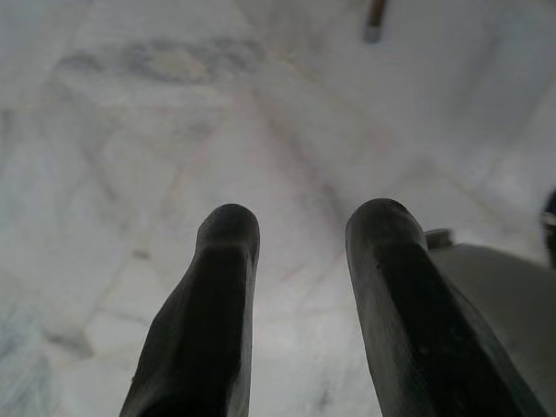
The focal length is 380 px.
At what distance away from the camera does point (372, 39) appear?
1.816 feet

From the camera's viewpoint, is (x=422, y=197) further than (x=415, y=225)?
Yes

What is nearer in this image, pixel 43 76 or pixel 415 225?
pixel 415 225

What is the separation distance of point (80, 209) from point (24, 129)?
175mm

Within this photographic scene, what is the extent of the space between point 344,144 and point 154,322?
0.533 meters

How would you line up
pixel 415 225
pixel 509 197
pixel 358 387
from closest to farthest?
pixel 415 225
pixel 509 197
pixel 358 387

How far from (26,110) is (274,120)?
0.443m

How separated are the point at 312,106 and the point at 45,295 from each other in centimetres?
57.9

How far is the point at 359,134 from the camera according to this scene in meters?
0.571

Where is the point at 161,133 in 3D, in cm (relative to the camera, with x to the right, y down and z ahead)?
(-19.2, -12.3, 61.7)

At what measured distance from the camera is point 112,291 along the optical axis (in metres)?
0.658

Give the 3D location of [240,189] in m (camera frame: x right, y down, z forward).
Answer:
(-0.060, -0.030, 0.605)

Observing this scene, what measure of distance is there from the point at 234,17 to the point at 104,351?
61.1cm

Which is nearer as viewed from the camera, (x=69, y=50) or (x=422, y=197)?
(x=422, y=197)

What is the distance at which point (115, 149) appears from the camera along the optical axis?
63.3 centimetres

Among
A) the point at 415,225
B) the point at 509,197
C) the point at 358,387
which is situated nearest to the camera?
the point at 415,225

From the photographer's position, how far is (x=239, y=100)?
0.593 meters

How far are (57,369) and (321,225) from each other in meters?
0.555

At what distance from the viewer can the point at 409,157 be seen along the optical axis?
56.4cm

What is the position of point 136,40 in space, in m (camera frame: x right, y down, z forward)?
(-0.232, -0.275, 0.612)

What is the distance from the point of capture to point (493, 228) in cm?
55.6

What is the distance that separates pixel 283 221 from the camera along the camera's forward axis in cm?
60.0

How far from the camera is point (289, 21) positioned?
572 millimetres
